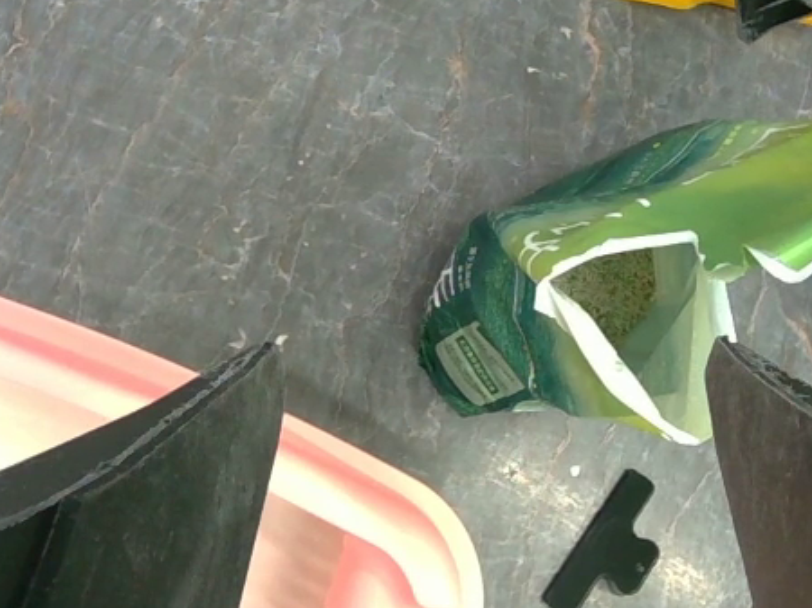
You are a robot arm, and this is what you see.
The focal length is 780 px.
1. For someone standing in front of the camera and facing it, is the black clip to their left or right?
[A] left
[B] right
A
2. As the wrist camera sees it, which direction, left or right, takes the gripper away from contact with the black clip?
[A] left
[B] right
A
